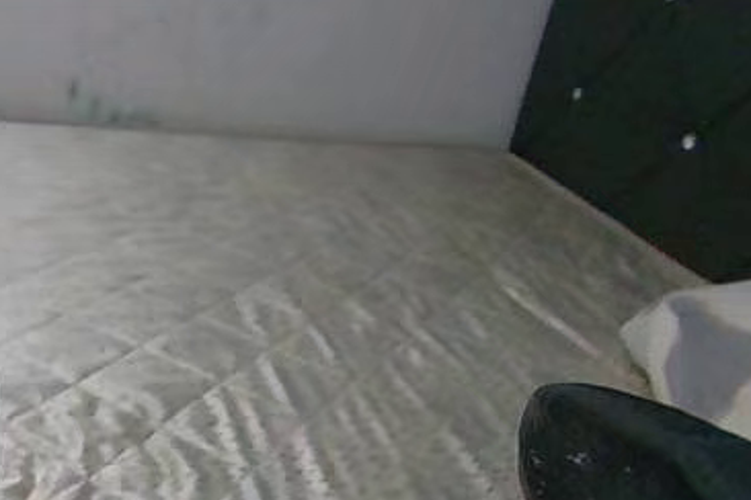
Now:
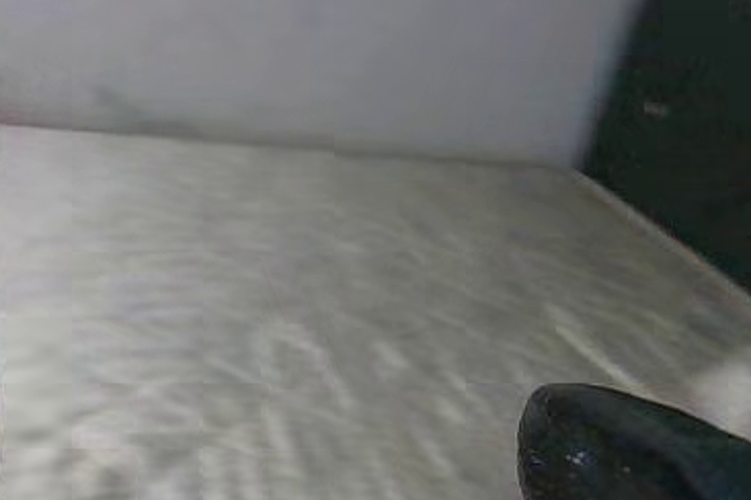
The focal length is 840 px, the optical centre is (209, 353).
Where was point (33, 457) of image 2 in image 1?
[54, 404]
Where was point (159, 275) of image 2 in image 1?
[144, 250]
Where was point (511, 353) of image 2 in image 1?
[465, 308]
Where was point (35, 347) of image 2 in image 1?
[42, 313]
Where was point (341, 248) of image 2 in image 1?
[305, 223]
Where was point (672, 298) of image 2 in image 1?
[599, 259]
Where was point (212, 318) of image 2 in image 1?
[197, 285]
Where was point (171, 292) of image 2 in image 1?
[157, 263]
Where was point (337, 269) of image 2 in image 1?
[304, 241]
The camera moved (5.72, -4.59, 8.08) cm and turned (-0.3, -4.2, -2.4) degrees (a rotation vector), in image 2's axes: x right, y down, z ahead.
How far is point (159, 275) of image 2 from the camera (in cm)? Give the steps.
In image 1: (144, 250)
Lens distortion: small
Without the rotation = (144, 250) rotated by (0.3, 4.2, 2.4) degrees = (210, 244)
Disparity in x = 210 - 159 = 51 px
Pixels from centre = 210 - 209 = 1 px
Depth = (focal length * move right - pixels from centre * move ahead) / disparity = (840 * 5.72 - 1 * 8.08) / 51 = (4804.8 - 8.08) / 51 = 4796.72 / 51 = 94.1 cm
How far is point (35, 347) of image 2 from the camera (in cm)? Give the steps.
In image 1: (42, 313)
Lens distortion: small
Without the rotation = (42, 313) rotated by (0.3, 4.2, 2.4) degrees = (107, 303)
Disparity in x = 107 - 35 = 72 px
Pixels from centre = 107 - 209 = -102 px
Depth = (focal length * move right - pixels from centre * move ahead) / disparity = (840 * 5.72 - (-102) * 8.08) / 72 = (4804.8 - (-824.16)) / 72 = 5628.96 / 72 = 78.2 cm
